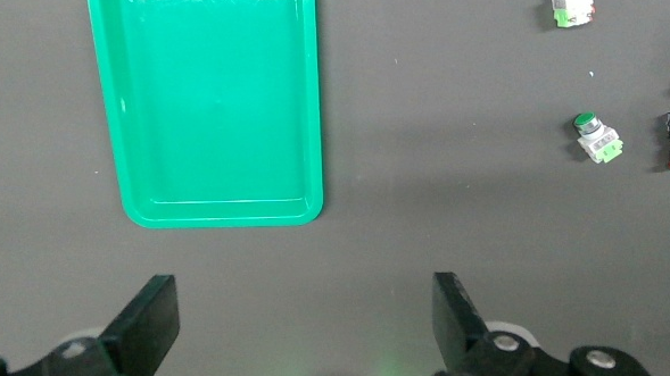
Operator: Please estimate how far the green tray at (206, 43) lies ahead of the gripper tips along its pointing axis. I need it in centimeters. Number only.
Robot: 39.8
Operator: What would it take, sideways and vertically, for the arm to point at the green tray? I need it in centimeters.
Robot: left: 15.0, up: 14.4
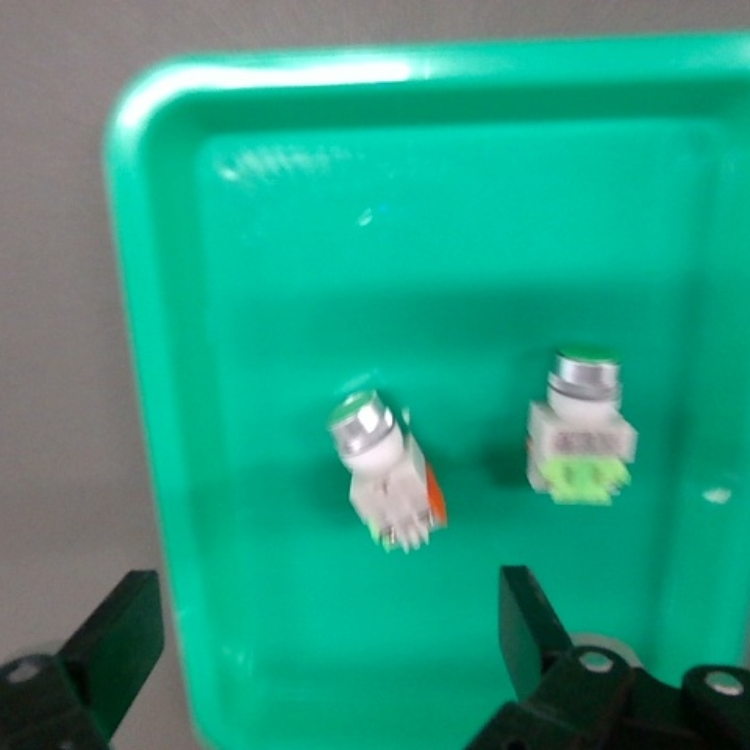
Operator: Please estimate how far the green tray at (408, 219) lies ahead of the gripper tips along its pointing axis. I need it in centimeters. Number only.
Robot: 9.9
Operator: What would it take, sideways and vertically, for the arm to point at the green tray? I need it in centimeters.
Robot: right: 2.6, up: 12.2
